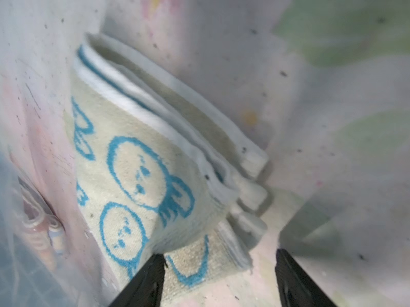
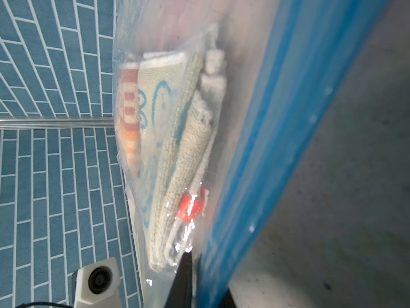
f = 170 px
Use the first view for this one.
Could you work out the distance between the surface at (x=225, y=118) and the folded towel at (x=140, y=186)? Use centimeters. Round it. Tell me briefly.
The distance is about 6cm.

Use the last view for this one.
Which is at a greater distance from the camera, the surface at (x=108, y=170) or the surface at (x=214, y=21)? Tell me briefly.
The surface at (x=108, y=170) is further away.

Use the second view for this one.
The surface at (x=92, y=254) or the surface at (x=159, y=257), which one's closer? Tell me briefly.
The surface at (x=159, y=257) is closest.

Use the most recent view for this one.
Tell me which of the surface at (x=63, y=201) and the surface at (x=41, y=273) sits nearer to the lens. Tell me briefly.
The surface at (x=41, y=273).

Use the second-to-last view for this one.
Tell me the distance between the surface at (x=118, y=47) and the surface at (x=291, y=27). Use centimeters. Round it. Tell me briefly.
Roughly 9cm in a straight line.

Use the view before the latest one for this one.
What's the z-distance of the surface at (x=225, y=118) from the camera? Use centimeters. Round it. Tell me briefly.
Estimated at 8cm.

